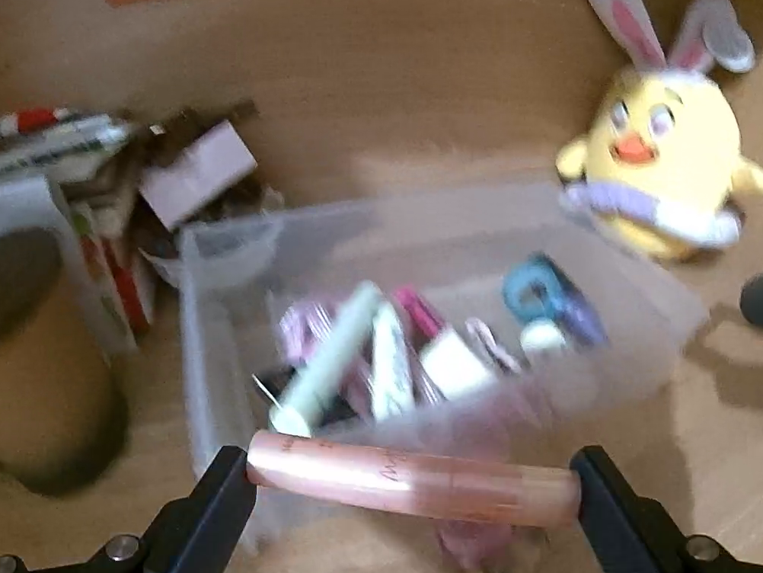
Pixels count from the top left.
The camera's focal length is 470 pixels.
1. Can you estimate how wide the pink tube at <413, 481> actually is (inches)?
Approx. 0.6 inches
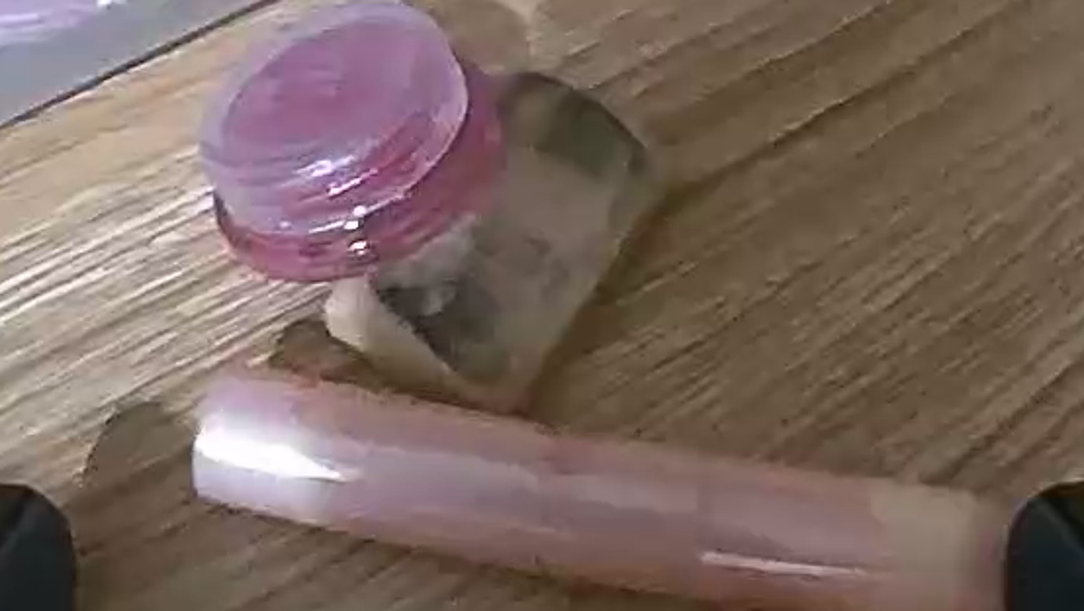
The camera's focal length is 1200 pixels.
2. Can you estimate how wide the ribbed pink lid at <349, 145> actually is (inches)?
Approx. 1.3 inches
